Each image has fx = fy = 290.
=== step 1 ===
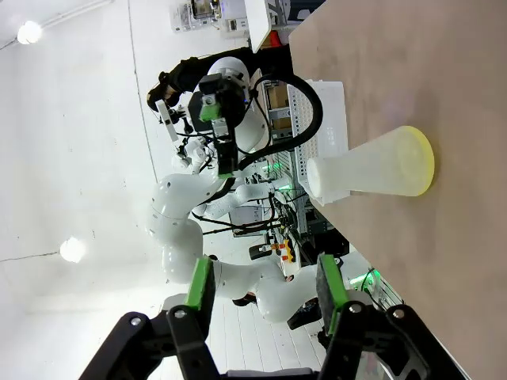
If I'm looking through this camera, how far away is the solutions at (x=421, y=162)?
It's about 1.2 ft away.
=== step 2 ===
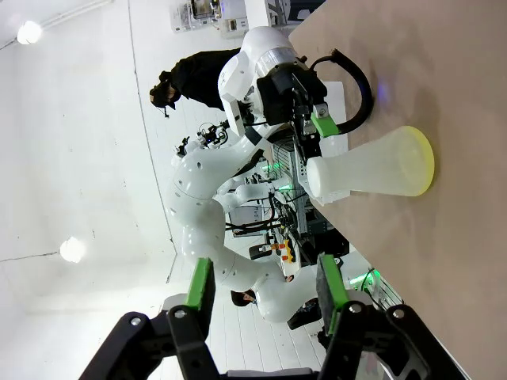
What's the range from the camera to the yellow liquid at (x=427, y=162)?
The camera is 1.1 ft from the yellow liquid at (x=427, y=162).
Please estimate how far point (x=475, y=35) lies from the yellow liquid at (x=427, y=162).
They're about 0.6 ft apart.
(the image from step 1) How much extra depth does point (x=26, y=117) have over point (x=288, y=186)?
Roughly 4.2 ft.
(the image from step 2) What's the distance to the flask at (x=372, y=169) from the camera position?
It's about 0.9 ft away.
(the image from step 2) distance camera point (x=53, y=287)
12.8 ft or so.
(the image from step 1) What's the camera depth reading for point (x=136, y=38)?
Looks like 11.0 ft.
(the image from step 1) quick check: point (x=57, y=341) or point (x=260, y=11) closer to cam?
I'd say point (x=260, y=11).
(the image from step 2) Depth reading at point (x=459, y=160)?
0.9 ft from the camera.
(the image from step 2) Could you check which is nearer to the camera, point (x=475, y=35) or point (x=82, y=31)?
Point (x=475, y=35), by the look of it.
